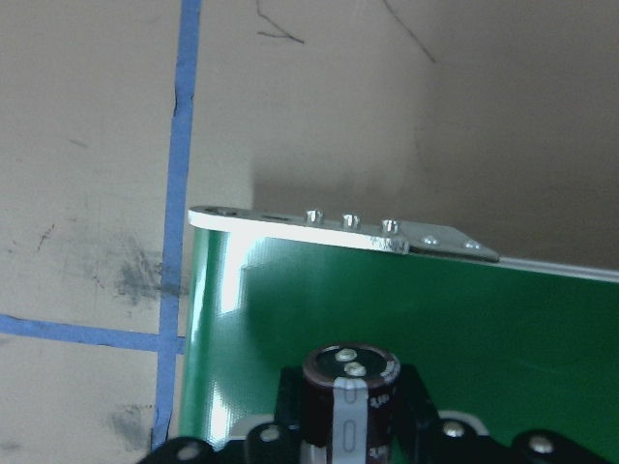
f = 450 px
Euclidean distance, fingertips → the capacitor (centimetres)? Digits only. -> 3
